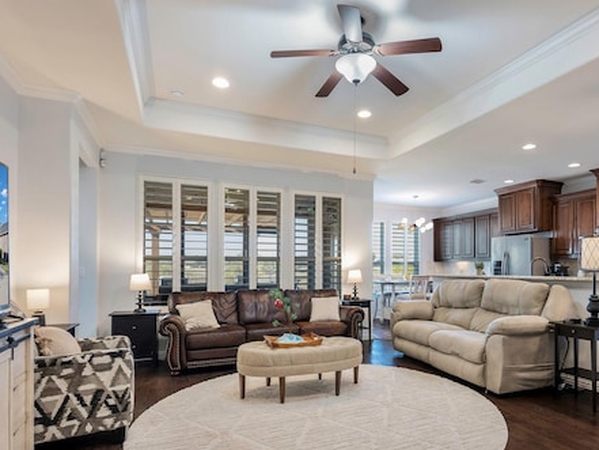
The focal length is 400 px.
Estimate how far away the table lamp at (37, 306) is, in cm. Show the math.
Edge pixels: (39, 288), (39, 324)
True size ≈ 31.8 cm
Apparent size = 324 − 288 = 36 px
Distance from the camera = focal length × true size ÷ apparent size = 400 × 31.8 ÷ 36 = 353.3 cm
